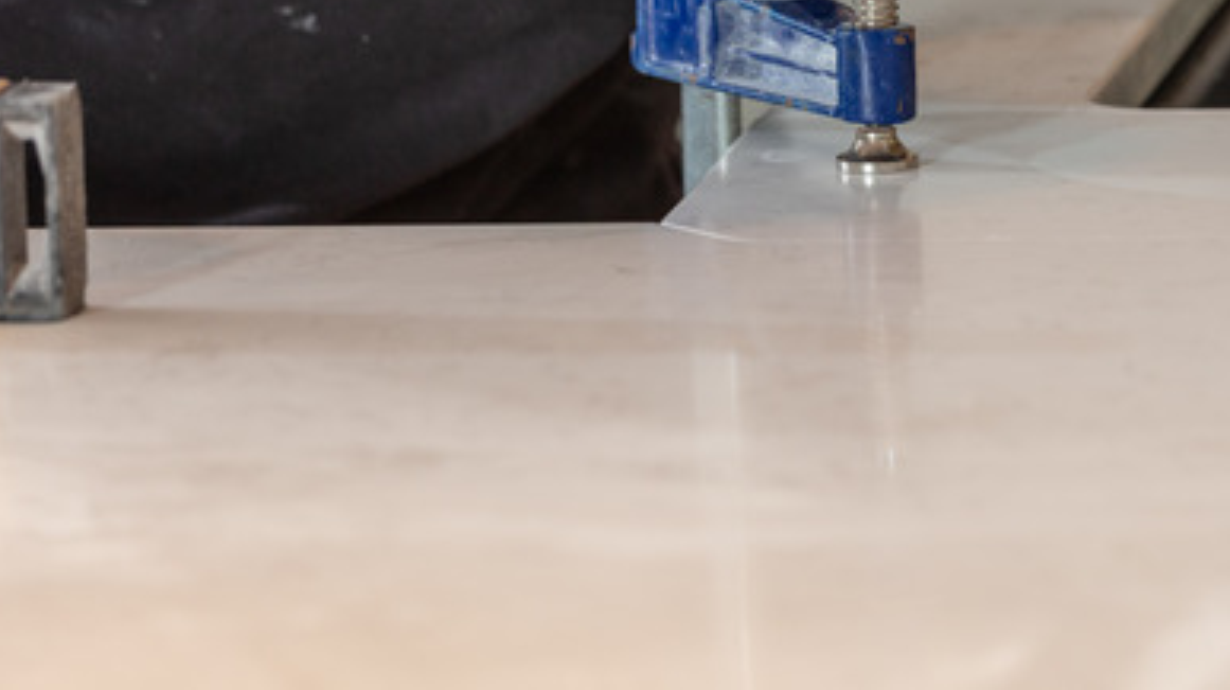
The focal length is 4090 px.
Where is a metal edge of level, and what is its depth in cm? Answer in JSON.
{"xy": [11, 201], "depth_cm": 95.6}
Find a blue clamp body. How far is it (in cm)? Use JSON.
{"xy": [758, 20], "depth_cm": 107.2}
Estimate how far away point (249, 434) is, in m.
0.891
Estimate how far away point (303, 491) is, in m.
0.863
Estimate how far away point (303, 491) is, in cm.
86.3
